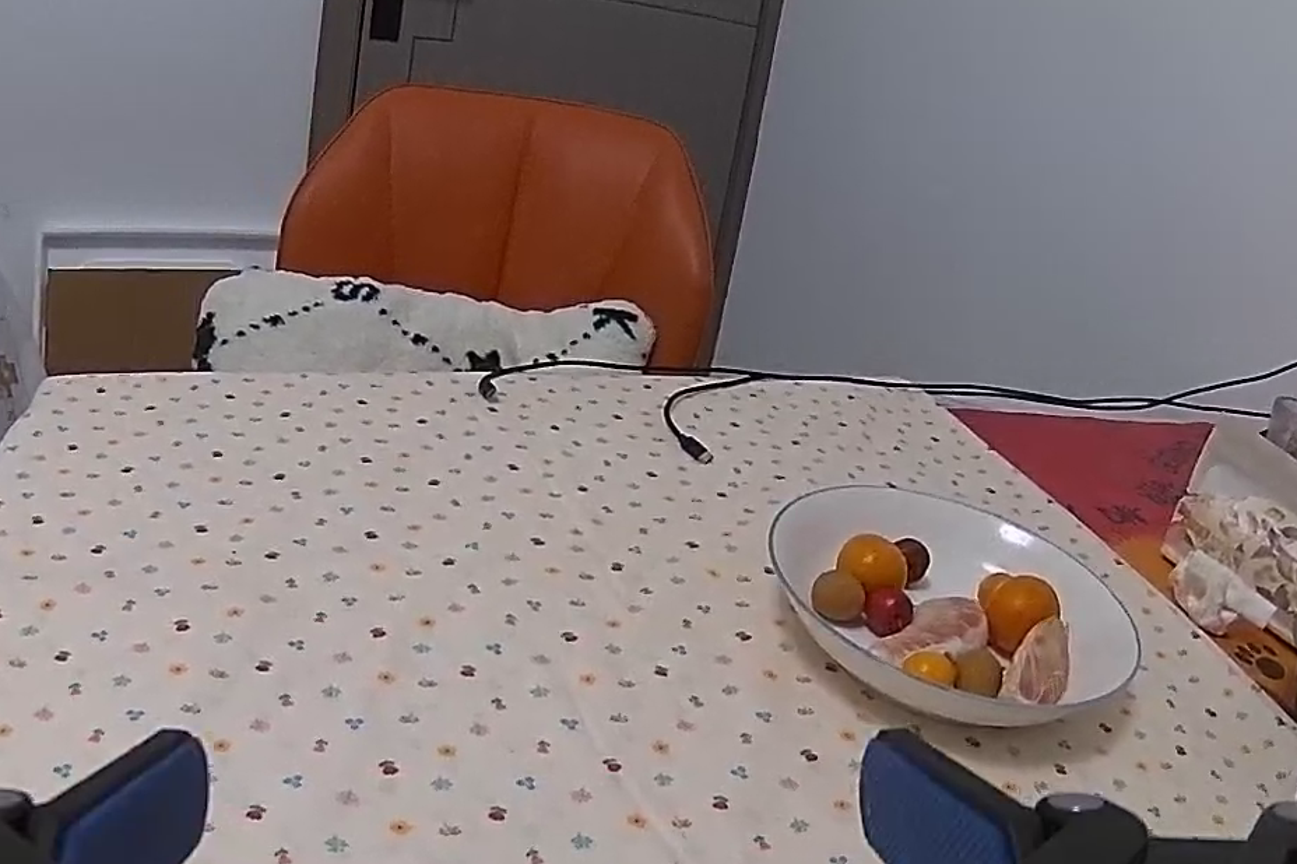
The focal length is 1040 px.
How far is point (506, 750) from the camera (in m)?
0.414
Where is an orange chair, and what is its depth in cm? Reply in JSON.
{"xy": [502, 218], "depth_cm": 117.5}
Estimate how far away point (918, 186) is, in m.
1.569
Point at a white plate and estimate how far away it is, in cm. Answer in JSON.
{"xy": [1090, 650], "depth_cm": 50.0}
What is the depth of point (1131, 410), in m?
1.009
